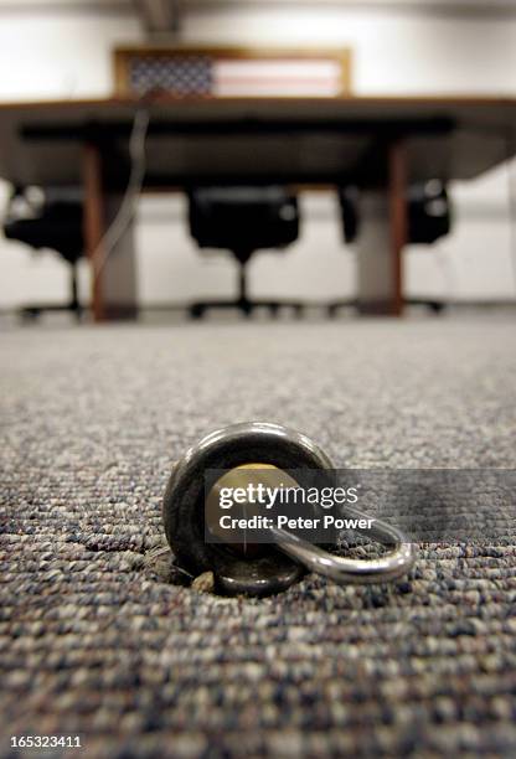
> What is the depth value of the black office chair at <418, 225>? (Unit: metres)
Approximately 3.49 m
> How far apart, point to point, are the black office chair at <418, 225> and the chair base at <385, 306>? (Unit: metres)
Approximately 0.41 m
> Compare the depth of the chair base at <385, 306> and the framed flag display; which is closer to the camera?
The chair base
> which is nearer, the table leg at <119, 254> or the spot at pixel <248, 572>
The spot at pixel <248, 572>
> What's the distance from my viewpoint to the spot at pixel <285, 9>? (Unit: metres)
Approximately 4.65 m
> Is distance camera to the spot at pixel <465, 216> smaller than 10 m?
Yes
